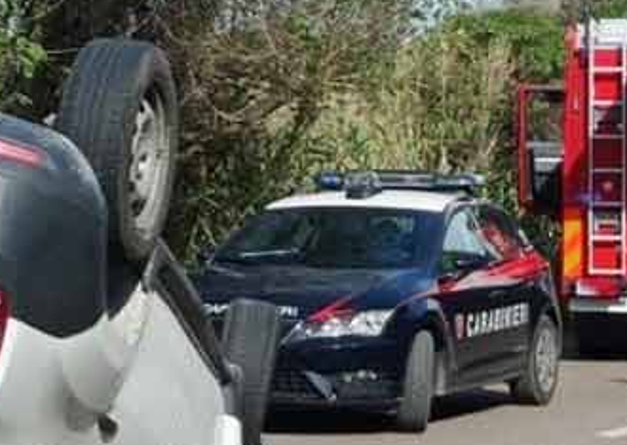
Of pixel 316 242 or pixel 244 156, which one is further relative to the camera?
pixel 244 156

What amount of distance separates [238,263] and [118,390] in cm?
843

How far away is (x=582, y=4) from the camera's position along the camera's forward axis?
3866 cm

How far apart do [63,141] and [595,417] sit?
32.7ft

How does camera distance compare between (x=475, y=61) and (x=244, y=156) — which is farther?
(x=475, y=61)

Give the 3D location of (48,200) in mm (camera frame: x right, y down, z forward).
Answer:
(-725, -60, 6387)

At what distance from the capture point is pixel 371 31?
19.8m

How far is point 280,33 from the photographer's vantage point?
63.0ft

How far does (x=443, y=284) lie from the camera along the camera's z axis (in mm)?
15169

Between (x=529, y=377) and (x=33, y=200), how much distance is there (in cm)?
1084

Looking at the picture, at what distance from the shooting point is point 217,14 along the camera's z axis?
748 inches

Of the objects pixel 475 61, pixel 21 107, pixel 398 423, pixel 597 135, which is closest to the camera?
pixel 398 423

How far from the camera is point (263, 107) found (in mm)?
20256

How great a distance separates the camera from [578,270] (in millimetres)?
20997

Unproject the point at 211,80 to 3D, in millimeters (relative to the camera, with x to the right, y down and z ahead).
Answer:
(-851, -1187, 19630)

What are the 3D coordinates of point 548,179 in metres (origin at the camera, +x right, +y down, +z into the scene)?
(2.15, -0.39, 21.71)

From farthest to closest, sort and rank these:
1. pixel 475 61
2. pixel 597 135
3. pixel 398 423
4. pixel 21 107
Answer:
pixel 475 61 → pixel 597 135 → pixel 21 107 → pixel 398 423

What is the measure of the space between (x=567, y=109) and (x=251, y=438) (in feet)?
41.0

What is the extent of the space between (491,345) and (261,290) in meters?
2.00

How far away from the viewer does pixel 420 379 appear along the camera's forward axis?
1470 cm

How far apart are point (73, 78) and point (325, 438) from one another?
301 inches

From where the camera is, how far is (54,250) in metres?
6.43

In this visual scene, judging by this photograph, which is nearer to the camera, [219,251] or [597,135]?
[219,251]
